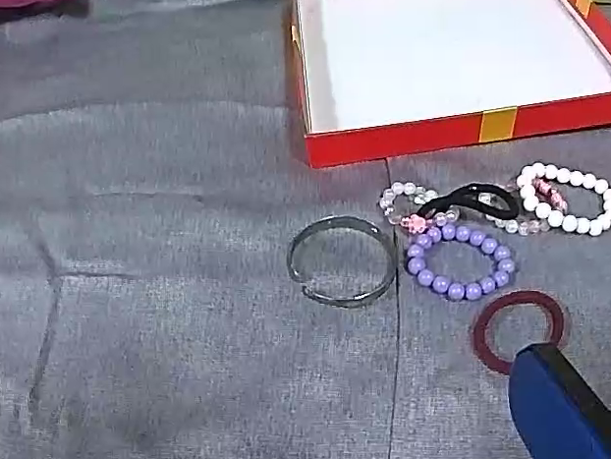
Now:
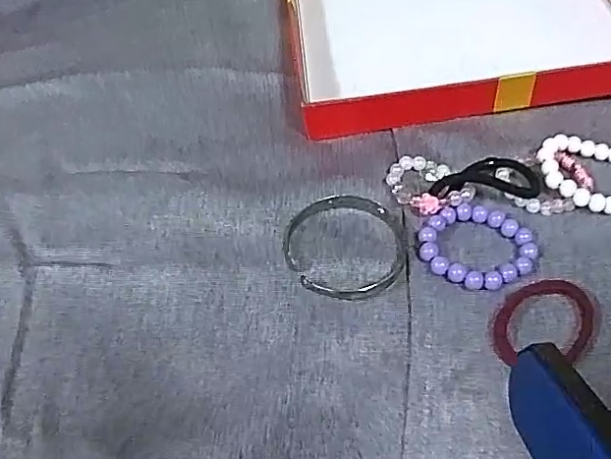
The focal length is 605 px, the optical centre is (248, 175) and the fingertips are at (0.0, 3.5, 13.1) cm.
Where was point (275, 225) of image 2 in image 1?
[280, 242]
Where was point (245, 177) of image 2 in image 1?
[252, 200]
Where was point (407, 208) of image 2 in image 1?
[397, 228]
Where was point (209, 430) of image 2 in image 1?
[220, 420]
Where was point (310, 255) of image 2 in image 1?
[311, 268]
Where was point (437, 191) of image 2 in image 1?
[425, 212]
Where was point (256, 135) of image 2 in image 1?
[263, 163]
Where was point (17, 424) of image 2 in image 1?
[44, 416]
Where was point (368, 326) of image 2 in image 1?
[362, 331]
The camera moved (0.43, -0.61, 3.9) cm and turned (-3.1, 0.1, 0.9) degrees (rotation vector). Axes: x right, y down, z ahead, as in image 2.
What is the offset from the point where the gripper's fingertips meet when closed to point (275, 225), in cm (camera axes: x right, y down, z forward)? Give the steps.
In image 1: (280, 242)
Lens distortion: small
Without the rotation = (280, 242) rotated by (3.1, -0.1, -0.9) degrees = (280, 209)
Disparity in y = 209 - 225 = -16 px
Pixels from centre = 209 - 175 = 34 px
Depth = (focal length × move down - pixels from centre × move ahead) / disparity = (605 × (-0.61) - 34 × 3.9) / (-16) = (-369.05 - 132.6) / (-16) = -501.65 / (-16) = 31.4 cm
Right of the camera = (x - centre x) × depth / focal length = (275 - 248) × 31.4 / 605 = 1.4 cm
Down from the camera = (y - centre y) × depth / focal length = (225 - 175) × 31.4 / 605 = 2.6 cm
Offset = (right, down, depth) - fingertips = (1.4, 2.6, 31.4) - (0.0, 3.5, 13.1) = (1.4, -0.9, 18.3) cm
Between the fingers? no
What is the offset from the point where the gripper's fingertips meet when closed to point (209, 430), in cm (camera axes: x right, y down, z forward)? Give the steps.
In image 1: (220, 420)
Lens distortion: noticeable, but triangulation still works here
Without the rotation = (220, 420) rotated by (3.1, -0.1, -0.9) degrees = (223, 383)
Disparity in y = 383 - 430 = -47 px
Pixels from centre = 383 - 175 = 208 px
Depth = (focal length × move down - pixels from centre × move ahead) / disparity = (605 × (-0.61) - 208 × 3.9) / (-47) = (-369.05 - 811.2) / (-47) = -1180.25 / (-47) = 25.1 cm
Right of the camera ≈ -1.7 cm
Down from the camera ≈ 11.3 cm
Offset = (right, down, depth) - fingertips = (-1.7, 11.3, 25.1) - (0.0, 3.5, 13.1) = (-1.7, 7.8, 12.0) cm
Between the fingers? no
